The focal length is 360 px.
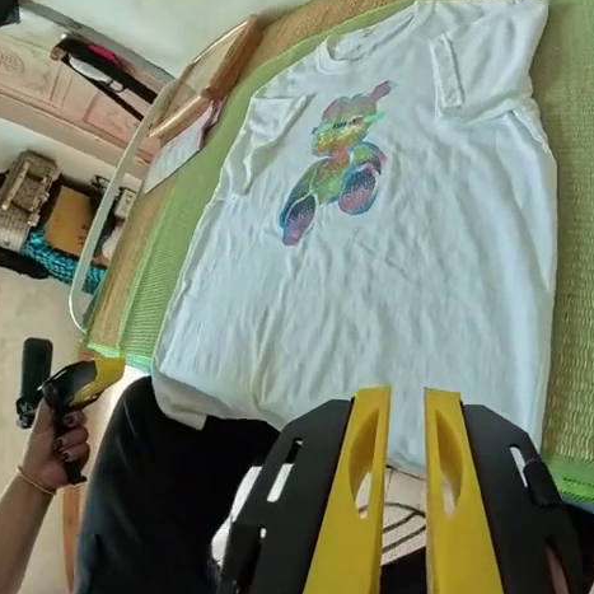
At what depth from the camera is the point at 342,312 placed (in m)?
0.334

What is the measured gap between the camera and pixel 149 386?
54.7 cm

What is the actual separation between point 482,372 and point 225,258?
40.3 centimetres

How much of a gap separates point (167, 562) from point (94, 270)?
7.247 ft

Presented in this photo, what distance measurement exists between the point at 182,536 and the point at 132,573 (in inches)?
3.34

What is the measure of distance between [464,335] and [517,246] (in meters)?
0.083

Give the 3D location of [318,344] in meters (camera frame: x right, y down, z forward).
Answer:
(0.020, 0.044, 0.339)

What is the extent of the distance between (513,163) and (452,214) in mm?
74

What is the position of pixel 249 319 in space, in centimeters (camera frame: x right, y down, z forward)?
(-5.6, 2.6, 43.1)

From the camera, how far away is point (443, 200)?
31.0cm

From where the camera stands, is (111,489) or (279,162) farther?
(279,162)

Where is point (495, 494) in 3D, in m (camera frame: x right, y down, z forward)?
(0.043, 0.043, 0.061)

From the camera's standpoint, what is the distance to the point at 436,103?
1.174 feet

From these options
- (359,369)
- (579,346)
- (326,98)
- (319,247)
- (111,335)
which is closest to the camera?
(579,346)

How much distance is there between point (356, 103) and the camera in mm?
466

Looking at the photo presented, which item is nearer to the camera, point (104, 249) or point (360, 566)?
point (360, 566)

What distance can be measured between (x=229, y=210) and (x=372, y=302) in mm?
351

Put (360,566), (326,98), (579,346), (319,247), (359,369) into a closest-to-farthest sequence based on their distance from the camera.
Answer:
(360,566), (579,346), (359,369), (319,247), (326,98)

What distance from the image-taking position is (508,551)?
0.157ft

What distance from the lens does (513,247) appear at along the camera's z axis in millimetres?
243

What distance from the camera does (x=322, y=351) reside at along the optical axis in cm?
33.1

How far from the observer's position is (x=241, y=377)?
401mm
